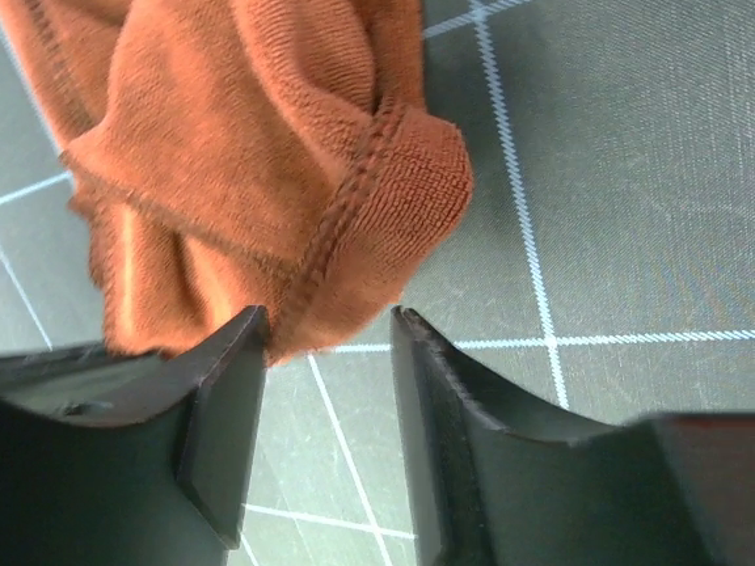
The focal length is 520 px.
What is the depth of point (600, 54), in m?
0.14
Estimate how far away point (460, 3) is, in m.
0.15
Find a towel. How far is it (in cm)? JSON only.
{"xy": [228, 92], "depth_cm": 14.4}
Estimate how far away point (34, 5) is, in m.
0.19
